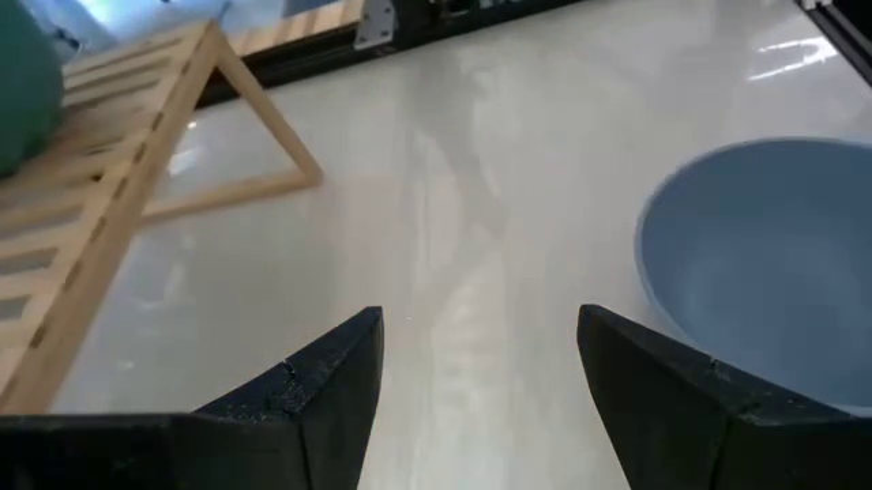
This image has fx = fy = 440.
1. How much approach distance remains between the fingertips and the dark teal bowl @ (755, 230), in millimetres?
173
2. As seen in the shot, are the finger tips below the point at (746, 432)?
no
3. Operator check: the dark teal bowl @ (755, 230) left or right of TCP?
right
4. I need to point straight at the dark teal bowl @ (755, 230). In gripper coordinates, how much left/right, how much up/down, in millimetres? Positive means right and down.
193, 30
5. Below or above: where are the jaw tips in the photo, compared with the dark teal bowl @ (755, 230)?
below
